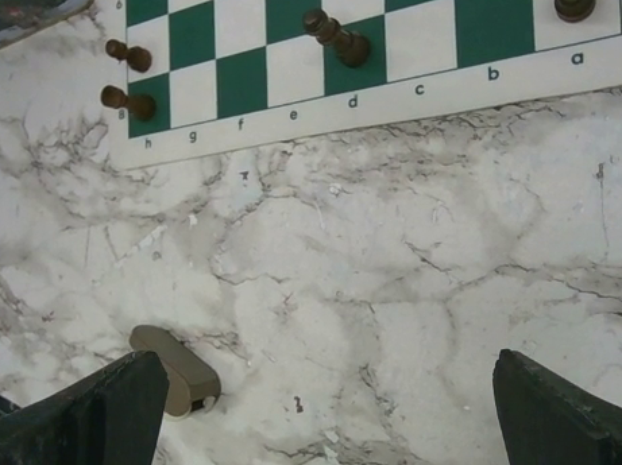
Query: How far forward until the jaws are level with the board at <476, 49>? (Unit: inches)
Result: The forward distance from the fingertips along the tool axis to the board at <476, 49> is 7.4 inches.
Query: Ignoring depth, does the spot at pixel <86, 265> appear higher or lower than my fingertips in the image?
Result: In the image, the spot at pixel <86, 265> appears higher than the fingertips.
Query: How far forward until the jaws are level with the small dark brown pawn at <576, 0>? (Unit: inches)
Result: The forward distance from the fingertips along the tool axis to the small dark brown pawn at <576, 0> is 6.7 inches.
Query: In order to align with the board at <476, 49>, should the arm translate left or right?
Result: In this image, the board at <476, 49> sits on the gripper's right.
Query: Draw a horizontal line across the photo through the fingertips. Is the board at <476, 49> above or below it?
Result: The board at <476, 49> appears above the fingertips in the photo.
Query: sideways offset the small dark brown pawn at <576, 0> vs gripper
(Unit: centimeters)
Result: The off-center distance of the small dark brown pawn at <576, 0> from the gripper centerline is 10.3 centimeters to the right.
